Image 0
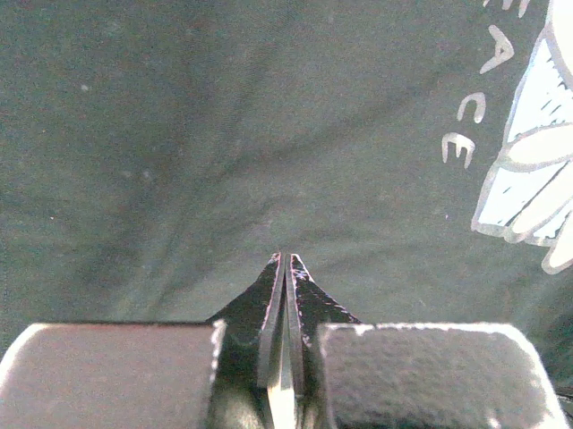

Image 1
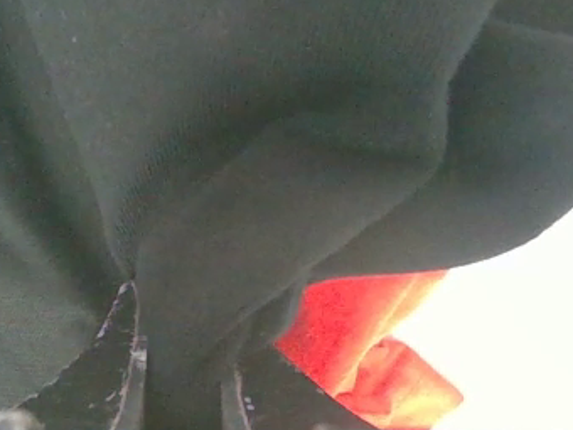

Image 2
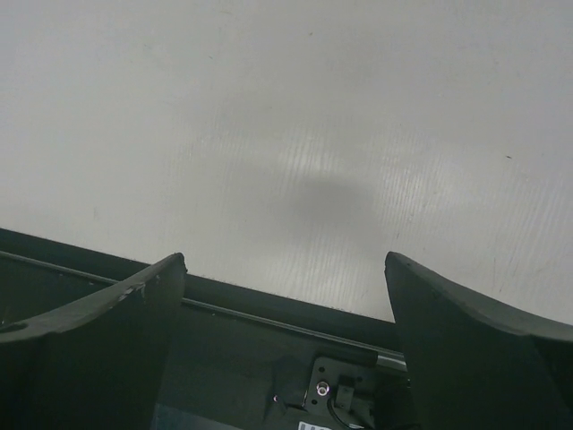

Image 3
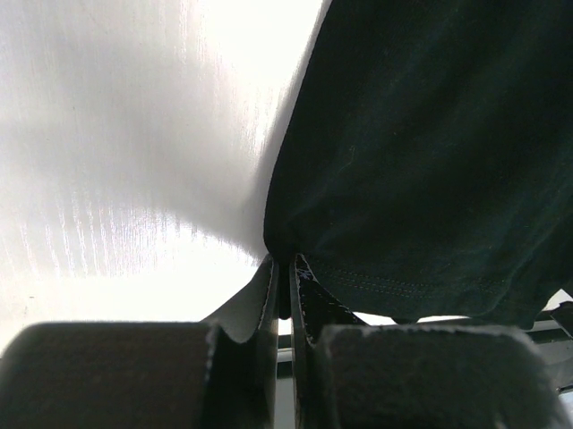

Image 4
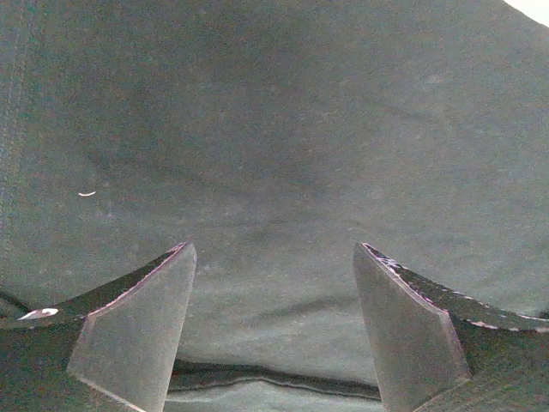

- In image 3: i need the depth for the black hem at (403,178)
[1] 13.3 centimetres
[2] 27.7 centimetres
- 1
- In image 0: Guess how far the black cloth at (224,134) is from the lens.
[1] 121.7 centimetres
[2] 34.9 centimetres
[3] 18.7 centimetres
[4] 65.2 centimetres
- 3
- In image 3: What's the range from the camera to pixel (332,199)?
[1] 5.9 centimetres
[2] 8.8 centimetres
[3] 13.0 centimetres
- 3
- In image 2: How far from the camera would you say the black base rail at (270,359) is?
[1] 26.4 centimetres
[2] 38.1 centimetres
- 2
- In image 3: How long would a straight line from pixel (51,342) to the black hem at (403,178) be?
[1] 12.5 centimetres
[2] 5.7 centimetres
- 1
